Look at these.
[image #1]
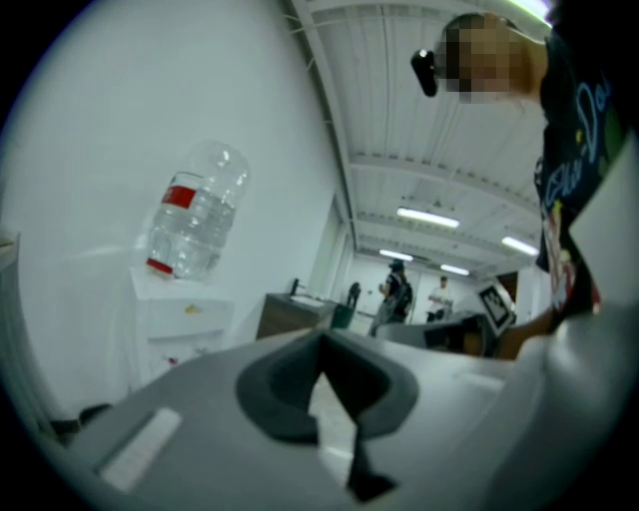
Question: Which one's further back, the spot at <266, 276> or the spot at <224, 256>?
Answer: spot at <266, 276>

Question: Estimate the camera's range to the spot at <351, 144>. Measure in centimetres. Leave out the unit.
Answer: 187

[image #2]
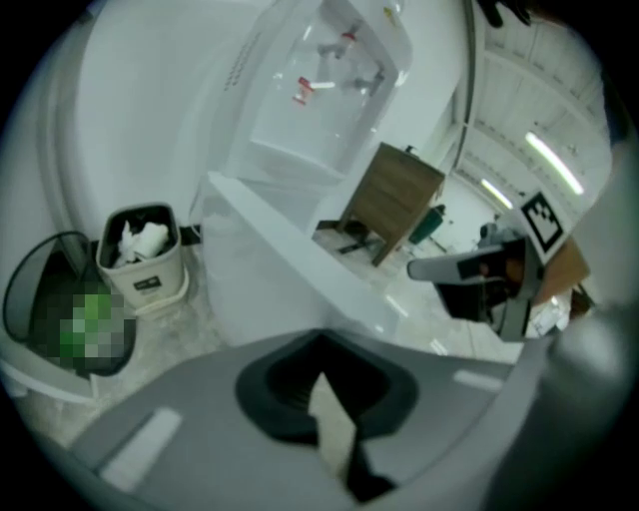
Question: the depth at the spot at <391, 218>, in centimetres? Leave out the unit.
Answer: 93

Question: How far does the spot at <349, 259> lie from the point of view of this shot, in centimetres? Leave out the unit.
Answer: 98

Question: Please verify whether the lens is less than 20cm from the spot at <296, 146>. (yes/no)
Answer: No

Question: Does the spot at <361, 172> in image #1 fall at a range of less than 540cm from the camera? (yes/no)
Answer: Yes

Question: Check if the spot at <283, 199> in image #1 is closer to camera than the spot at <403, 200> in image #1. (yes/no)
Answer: Yes

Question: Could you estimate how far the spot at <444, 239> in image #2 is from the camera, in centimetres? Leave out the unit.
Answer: 450

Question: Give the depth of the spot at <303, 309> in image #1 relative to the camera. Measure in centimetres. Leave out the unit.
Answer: 107

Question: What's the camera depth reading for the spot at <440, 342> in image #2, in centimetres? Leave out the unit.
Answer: 75

